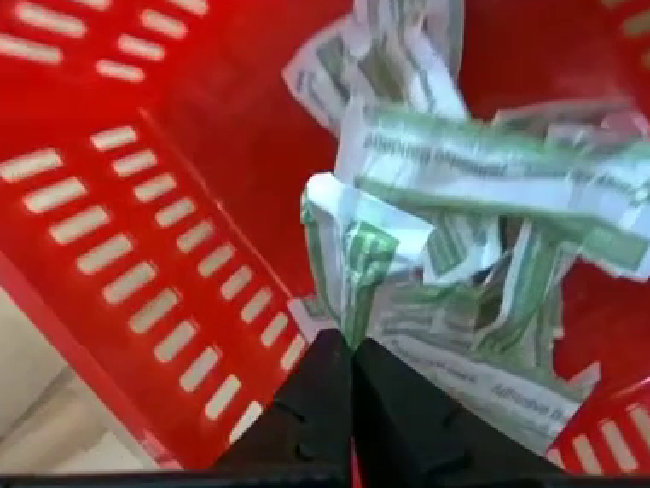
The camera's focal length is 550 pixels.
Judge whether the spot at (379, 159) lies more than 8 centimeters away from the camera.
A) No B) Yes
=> B)
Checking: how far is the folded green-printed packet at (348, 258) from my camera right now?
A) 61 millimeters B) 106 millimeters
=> B)
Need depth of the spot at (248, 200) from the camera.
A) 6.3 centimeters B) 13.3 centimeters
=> B)
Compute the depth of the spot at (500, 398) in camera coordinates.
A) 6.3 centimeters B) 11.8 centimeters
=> B)
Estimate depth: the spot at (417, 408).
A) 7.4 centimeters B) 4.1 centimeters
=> A)
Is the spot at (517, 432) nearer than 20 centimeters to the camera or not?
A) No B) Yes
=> B)
